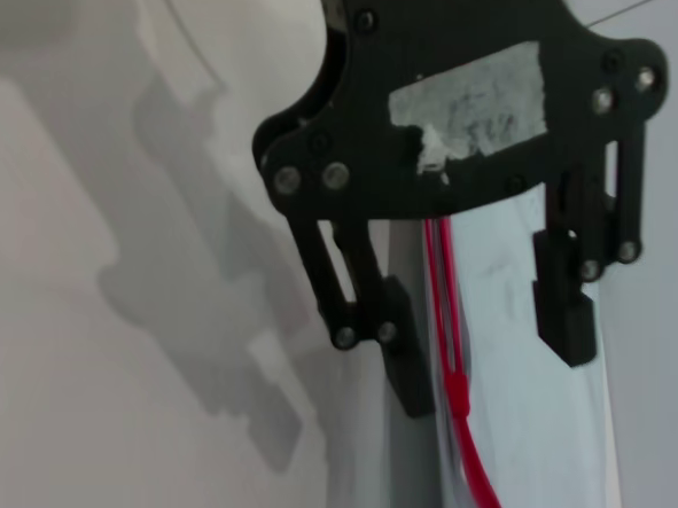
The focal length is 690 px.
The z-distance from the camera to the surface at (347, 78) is 5 in.
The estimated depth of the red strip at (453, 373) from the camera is 10 in.
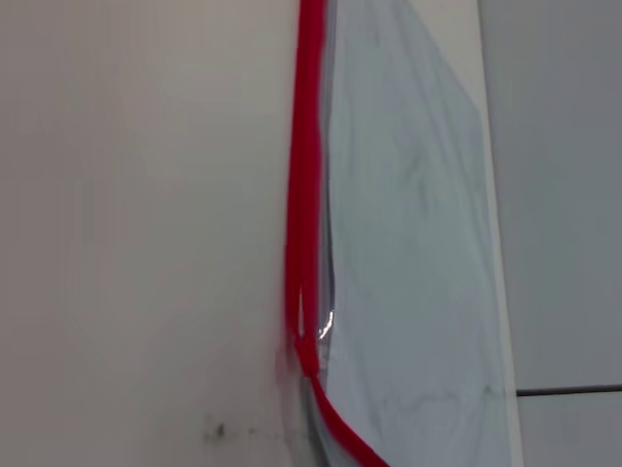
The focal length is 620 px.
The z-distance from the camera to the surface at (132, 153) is 6 in.
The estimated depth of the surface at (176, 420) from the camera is 6 in.
